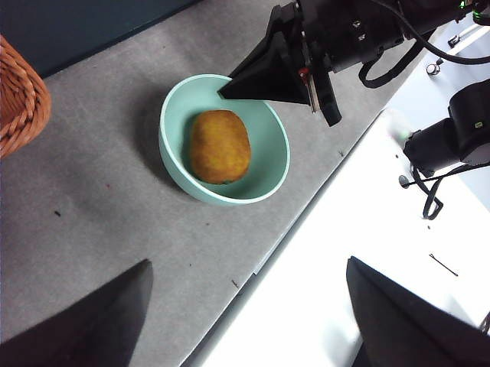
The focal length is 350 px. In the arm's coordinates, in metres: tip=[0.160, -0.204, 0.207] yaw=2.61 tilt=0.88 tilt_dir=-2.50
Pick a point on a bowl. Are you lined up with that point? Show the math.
Bowl: pixel (177, 164)
Going straight down, the gripper lands at: (152, 310)
Gap right in the picture ≈ -0.005 m (measured in the arm's xy plane; from this camera angle, the point appears right of the landing spot)
Gap up in the picture ≈ 0.101 m
Picture right, in the arm's axes = (cos(yaw), sin(yaw)) = (cos(2.61), sin(2.61)) = (-0.862, 0.507)
Picture up, in the arm's axes = (-sin(yaw), cos(yaw)) = (-0.507, -0.862)
Move = gap right · picture right + gap up · picture up = -0.005 · (-0.862, 0.507) + 0.101 · (-0.507, -0.862) = (-0.047, -0.090) m
Goal = tip + move = (0.160, -0.204) + (-0.047, -0.090) = (0.113, -0.294) m
Length of the move = √((-0.047)² + (-0.090)²) = 0.102 m
Lined up (within 0.02 m)? 0.102 ≥ 0.02, so no
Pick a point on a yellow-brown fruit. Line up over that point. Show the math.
Yellow-brown fruit: pixel (220, 146)
Going straight down, the gripper lands at: (152, 310)
Gap right in the picture ≈ 0.034 m
Gap up in the picture ≈ 0.134 m
Picture right, in the arm's axes = (cos(yaw), sin(yaw)) = (cos(2.61), sin(2.61)) = (-0.862, 0.507)
Picture up, in the arm's axes = (-sin(yaw), cos(yaw)) = (-0.507, -0.862)
Move = gap right · picture right + gap up · picture up = 0.034 · (-0.862, 0.507) + 0.134 · (-0.507, -0.862) = (-0.097, -0.098) m
Goal = tip + move = (0.160, -0.204) + (-0.097, -0.098) = (0.063, -0.302) m
Length of the move = √((-0.097)² + (-0.098)²) = 0.138 m
Lined up to begin with (within 0.02 m)? 0.138 ≥ 0.02, so no
